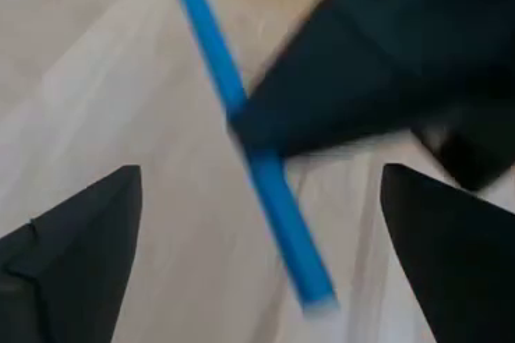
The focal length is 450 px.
**What planar nudge makes the fingers point straight at the blue stick?**
0.6 cm to the right / 0.3 cm down

